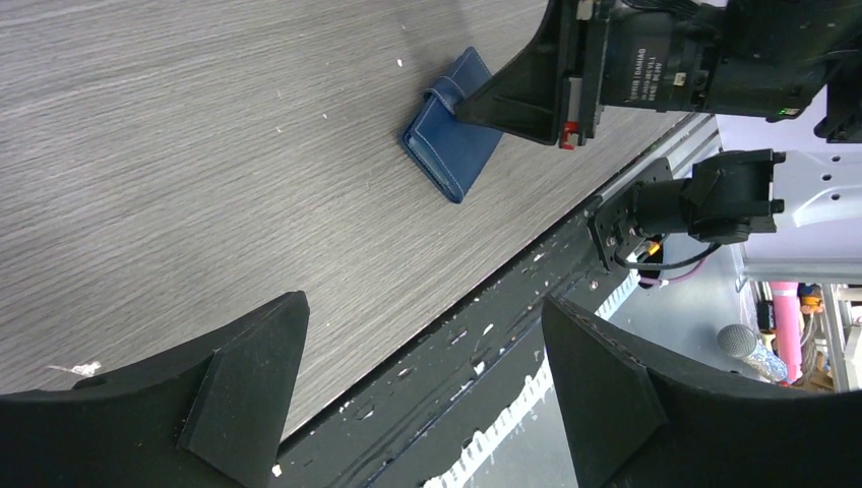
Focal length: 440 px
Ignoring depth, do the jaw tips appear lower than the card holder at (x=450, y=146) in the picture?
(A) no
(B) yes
B
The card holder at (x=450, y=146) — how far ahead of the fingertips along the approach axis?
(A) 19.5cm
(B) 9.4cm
A
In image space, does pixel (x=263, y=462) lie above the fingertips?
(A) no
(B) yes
A
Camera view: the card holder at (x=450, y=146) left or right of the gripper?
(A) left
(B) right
B
